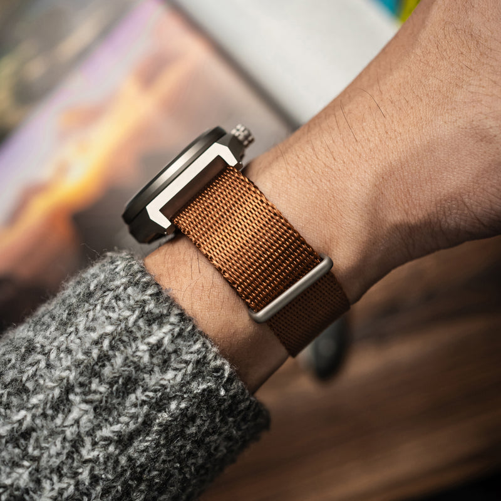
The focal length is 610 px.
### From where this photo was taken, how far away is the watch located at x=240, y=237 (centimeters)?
Depth: 16.9 cm.

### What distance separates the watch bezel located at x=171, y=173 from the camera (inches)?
About 6.7 in.

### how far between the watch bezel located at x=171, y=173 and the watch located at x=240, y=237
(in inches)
My estimate is 1.0 in.

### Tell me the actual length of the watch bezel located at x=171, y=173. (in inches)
Estimated 1.5 in.

